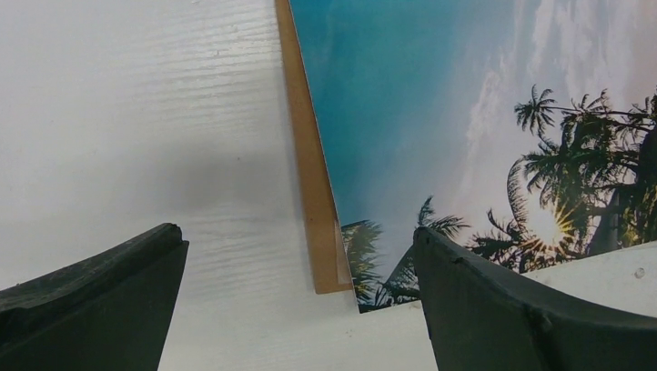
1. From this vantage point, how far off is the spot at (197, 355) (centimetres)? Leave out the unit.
21.7
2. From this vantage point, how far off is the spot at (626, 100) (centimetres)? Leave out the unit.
20.9
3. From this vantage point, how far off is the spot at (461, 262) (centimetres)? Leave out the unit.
10.5
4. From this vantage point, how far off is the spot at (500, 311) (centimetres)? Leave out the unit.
8.0
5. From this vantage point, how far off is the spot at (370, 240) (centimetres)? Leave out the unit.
21.0
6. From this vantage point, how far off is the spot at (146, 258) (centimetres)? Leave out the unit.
11.3
